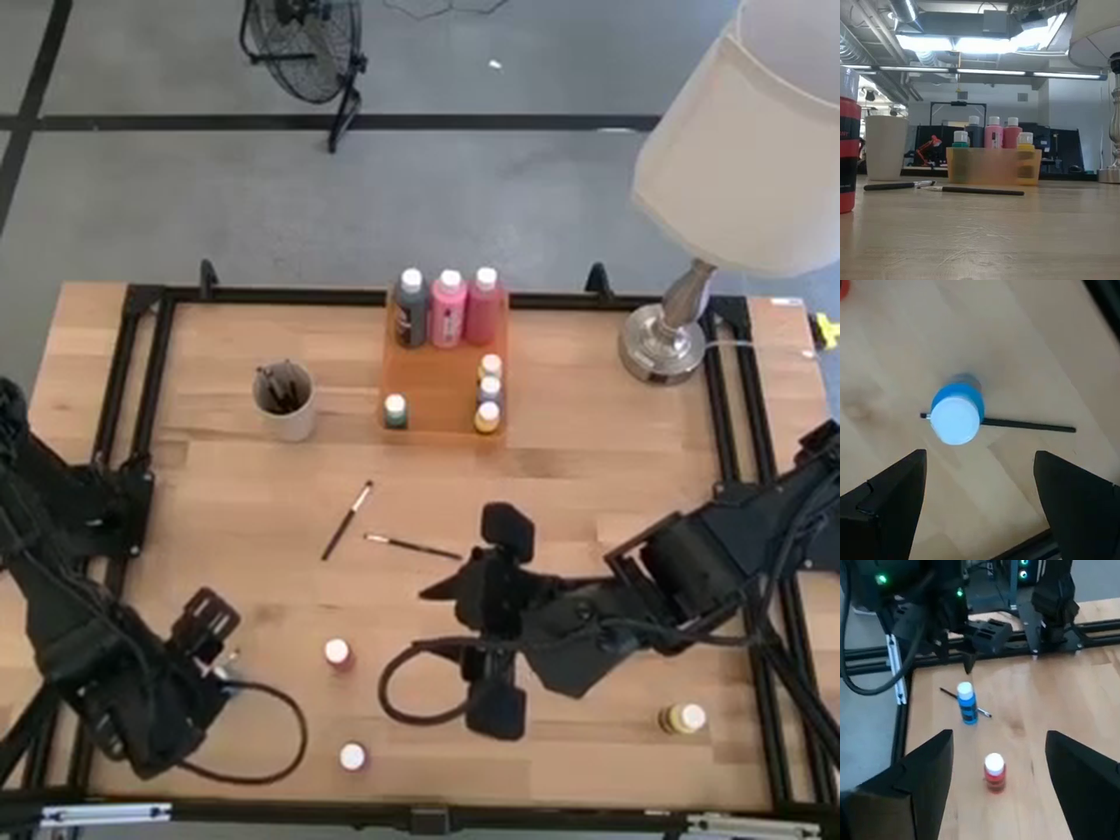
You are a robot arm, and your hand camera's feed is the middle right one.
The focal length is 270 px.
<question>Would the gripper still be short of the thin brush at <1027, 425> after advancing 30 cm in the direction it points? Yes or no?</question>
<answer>No.</answer>
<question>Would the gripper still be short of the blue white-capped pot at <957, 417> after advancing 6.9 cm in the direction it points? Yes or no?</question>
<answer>No.</answer>
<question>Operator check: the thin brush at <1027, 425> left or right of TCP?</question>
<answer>Right.</answer>
